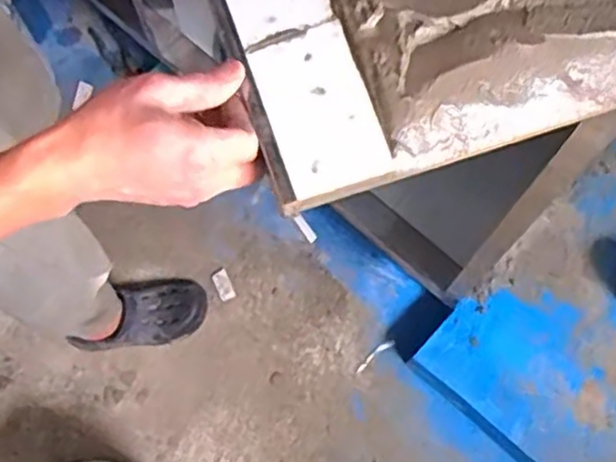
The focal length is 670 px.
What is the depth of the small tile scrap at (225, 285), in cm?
134.6
